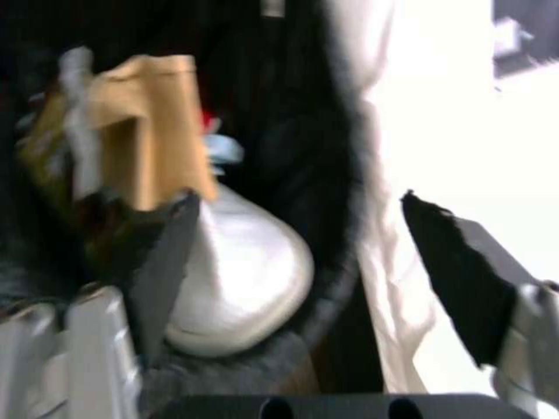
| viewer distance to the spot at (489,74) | 340 mm. |
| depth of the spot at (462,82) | 345 mm. |
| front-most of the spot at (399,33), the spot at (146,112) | The spot at (146,112). |
